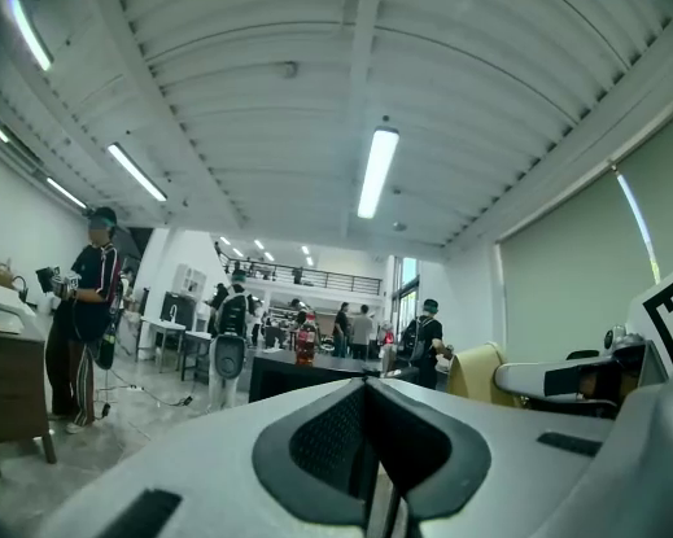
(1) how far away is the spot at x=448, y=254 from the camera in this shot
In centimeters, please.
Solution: About 313.1 centimeters.
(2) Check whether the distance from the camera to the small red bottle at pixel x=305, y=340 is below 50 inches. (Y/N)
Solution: Y.
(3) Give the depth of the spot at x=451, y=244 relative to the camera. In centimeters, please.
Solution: About 303.5 centimeters.
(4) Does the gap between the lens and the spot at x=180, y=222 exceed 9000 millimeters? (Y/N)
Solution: N.
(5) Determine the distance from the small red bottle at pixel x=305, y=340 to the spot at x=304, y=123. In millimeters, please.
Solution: About 1896 millimeters.
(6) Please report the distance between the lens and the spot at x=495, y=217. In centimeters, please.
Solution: About 199.8 centimeters.
